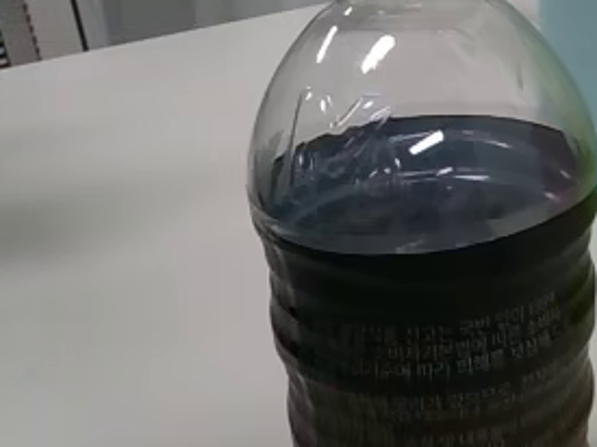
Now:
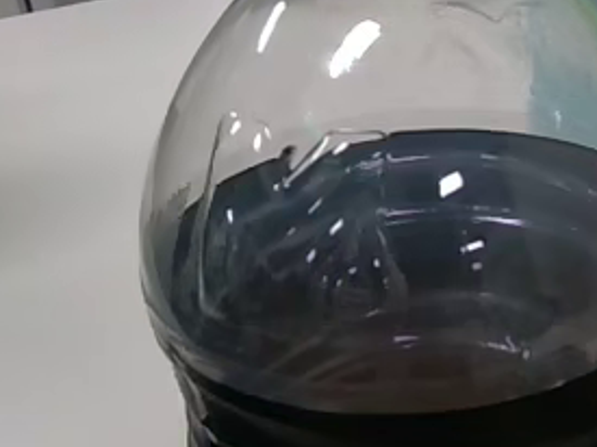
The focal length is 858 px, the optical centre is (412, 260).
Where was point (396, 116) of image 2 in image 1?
[400, 91]
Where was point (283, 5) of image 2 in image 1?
[336, 28]
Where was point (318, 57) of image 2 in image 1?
[356, 59]
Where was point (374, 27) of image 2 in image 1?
[390, 39]
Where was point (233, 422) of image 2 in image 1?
[305, 273]
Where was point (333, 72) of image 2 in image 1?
[365, 64]
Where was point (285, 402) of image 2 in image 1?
[336, 252]
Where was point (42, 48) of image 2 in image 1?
[113, 79]
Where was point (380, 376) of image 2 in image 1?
[391, 234]
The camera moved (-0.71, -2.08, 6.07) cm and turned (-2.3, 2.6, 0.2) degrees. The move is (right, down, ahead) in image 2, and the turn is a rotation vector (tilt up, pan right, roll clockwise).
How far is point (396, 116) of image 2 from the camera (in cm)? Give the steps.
Same point in image 1: (400, 91)
Lens distortion: small
With the camera's turn undone = (400, 91) rotated by (2.3, -2.6, -0.2) degrees = (360, 55)
Disparity in y = 55 - 116 = -61 px
Pixels from centre = 55 - 260 = -205 px
Depth = (focal length * move down - pixels from centre * move ahead) / disparity = (858 * (-2.08) - (-205) * 6.07) / (-61) = (-1784.64 - (-1244.35)) / (-61) = -540.29 / (-61) = 8.9 cm
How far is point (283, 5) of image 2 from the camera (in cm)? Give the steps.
Same point in image 1: (336, 28)
Lens distortion: small
With the camera's turn undone = (336, 28) rotated by (2.3, -2.6, -0.2) degrees = (295, -10)
Disparity in y = -10 - 5 = -15 px
Pixels from centre = -10 - 260 = -270 px
Depth = (focal length * move down - pixels from centre * move ahead) / disparity = (858 * (-2.08) - (-270) * 6.07) / (-15) = (-1784.64 - (-1638.9)) / (-15) = -145.74 / (-15) = 9.7 cm
